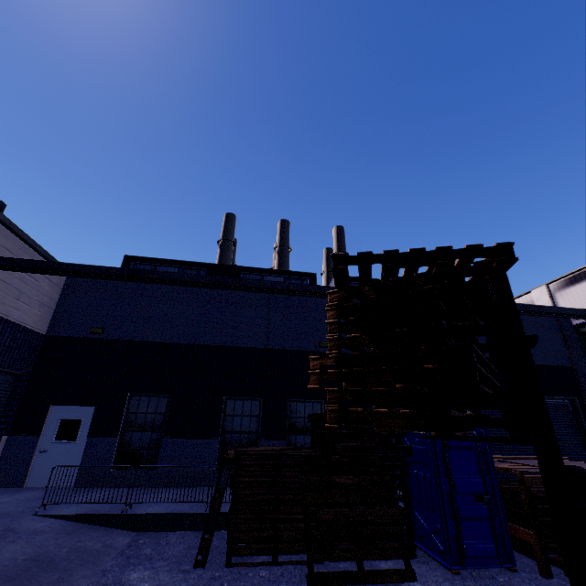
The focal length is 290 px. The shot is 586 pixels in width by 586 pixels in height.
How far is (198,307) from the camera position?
12.7 m

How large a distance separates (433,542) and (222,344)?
899 cm

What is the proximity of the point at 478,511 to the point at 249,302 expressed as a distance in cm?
998

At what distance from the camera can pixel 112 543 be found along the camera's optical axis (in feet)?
21.0

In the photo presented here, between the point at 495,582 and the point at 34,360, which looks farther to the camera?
the point at 34,360

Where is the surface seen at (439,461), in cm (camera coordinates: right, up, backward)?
(317, -365, -637)

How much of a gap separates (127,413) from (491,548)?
1127 centimetres

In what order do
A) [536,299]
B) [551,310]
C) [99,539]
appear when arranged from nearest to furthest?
[99,539] < [551,310] < [536,299]

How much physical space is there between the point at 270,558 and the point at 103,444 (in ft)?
24.6

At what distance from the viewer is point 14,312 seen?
9.75 meters

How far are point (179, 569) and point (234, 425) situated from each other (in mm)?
5744

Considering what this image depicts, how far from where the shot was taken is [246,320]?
41.8ft

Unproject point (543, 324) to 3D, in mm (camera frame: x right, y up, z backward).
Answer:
(12887, -1626, -15078)

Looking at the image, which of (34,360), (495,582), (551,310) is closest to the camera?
(495,582)

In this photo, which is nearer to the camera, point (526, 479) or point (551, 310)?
point (526, 479)

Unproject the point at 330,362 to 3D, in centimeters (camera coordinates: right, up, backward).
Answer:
(48, -89, -379)

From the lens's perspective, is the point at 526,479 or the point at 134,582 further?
the point at 526,479

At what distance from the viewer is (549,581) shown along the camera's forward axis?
17.7ft

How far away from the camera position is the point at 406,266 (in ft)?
11.2

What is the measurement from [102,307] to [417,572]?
12989 mm

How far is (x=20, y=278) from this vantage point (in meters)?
9.90

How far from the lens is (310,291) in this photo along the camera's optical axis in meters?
6.96

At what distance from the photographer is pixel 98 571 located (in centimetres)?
531
